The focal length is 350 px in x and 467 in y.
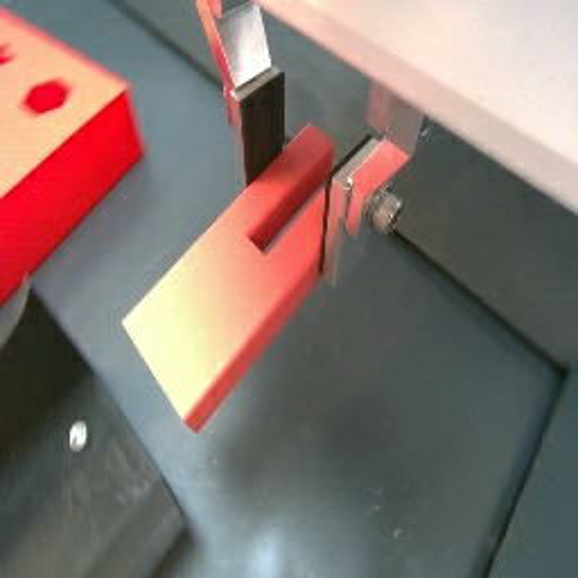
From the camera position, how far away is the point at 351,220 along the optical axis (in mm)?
113

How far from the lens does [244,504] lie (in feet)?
0.632

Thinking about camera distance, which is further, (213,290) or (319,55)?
(319,55)

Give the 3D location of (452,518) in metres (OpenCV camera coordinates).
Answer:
(0.093, 0.094, 0.191)

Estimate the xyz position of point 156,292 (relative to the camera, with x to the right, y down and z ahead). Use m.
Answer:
(-0.047, 0.001, 0.132)

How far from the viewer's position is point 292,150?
0.505ft

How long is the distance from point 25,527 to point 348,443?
175 mm

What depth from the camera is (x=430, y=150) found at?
25.2 centimetres

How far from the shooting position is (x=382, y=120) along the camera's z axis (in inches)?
4.26

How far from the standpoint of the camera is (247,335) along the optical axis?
0.123 meters

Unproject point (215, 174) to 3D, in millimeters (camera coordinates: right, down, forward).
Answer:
(-57, -74, 302)

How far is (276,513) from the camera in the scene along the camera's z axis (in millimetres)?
191

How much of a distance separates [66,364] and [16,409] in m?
0.028

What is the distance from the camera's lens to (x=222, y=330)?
0.124 m

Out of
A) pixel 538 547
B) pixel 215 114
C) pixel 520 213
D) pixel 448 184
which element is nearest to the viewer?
pixel 538 547

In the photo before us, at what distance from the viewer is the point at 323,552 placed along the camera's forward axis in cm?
18.3

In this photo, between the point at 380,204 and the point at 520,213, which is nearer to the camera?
the point at 380,204

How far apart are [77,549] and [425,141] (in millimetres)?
284

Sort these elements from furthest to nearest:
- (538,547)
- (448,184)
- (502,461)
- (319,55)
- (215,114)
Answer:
(215,114) → (319,55) → (448,184) → (502,461) → (538,547)

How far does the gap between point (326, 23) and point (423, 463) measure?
0.617 ft

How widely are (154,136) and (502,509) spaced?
336 mm

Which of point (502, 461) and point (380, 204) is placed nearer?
point (380, 204)
